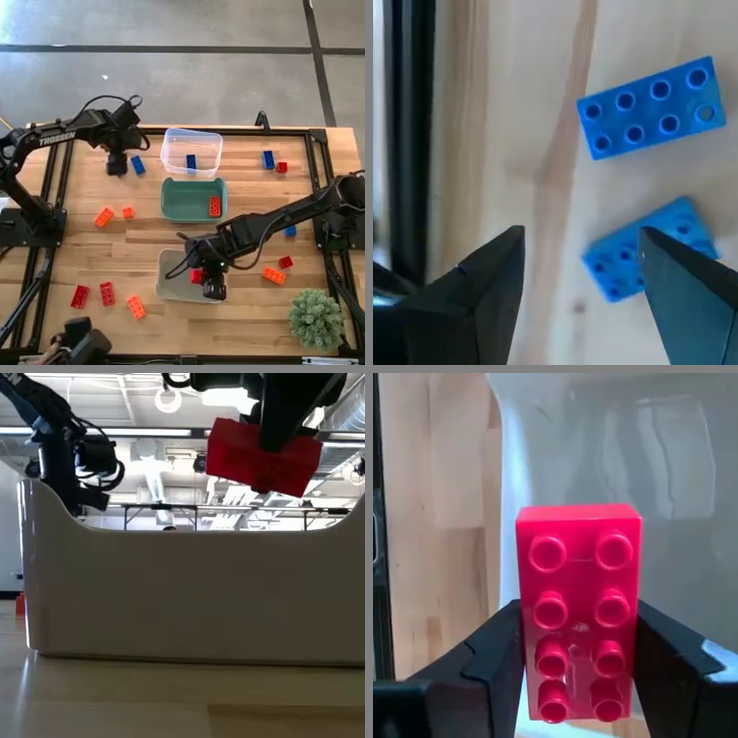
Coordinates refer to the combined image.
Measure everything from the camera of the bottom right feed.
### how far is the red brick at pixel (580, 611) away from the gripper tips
2.0cm.

